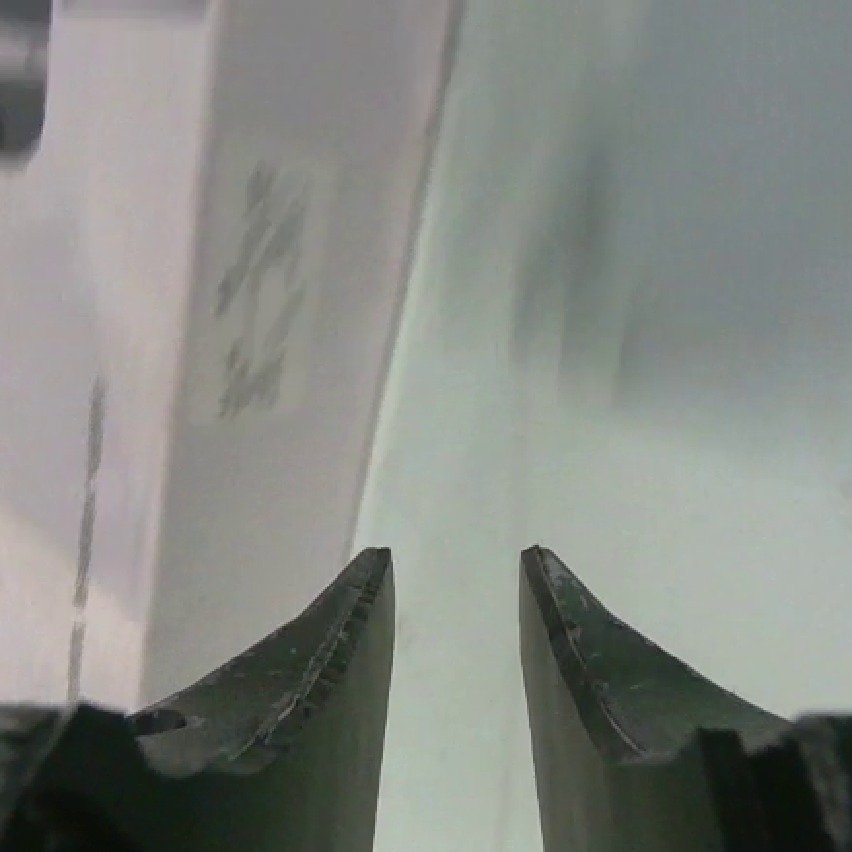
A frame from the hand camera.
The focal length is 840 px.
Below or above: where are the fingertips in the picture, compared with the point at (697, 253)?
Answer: below
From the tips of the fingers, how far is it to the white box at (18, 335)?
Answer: around 9.5 cm
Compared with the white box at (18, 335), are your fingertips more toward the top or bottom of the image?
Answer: bottom
